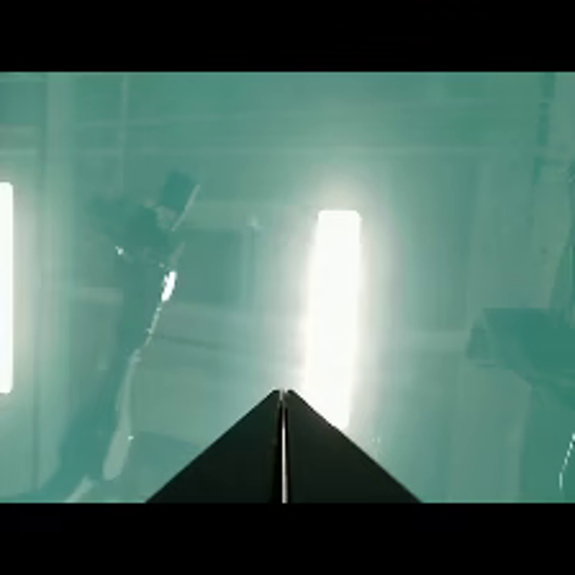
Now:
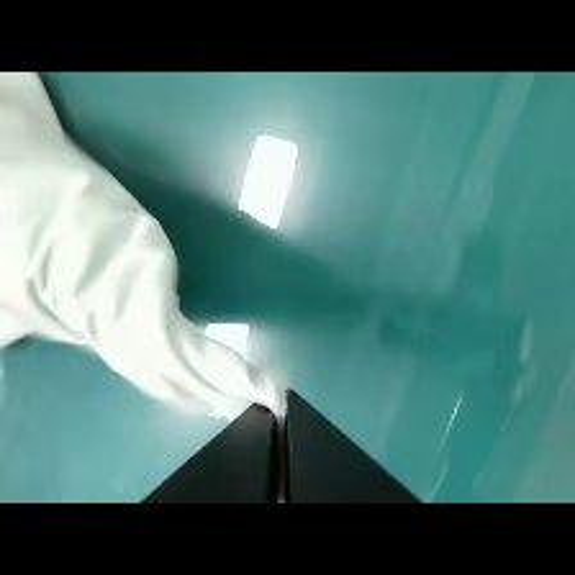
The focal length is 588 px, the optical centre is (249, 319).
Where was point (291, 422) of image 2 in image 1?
on the gripper
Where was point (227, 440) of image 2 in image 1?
on the gripper
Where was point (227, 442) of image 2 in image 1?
on the gripper
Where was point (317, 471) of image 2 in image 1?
on the gripper
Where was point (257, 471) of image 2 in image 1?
on the gripper
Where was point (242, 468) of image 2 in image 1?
on the gripper
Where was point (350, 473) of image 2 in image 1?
on the gripper
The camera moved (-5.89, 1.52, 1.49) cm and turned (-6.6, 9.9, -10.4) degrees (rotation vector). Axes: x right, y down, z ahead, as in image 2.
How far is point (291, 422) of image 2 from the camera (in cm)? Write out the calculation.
Match in image 1: it moves with the camera, so can't triangulate
Estimated depth: about 14.5 cm
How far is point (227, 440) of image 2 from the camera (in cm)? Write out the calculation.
Match in image 1: it moves with the camera, so can't triangulate
Estimated depth: about 13.2 cm
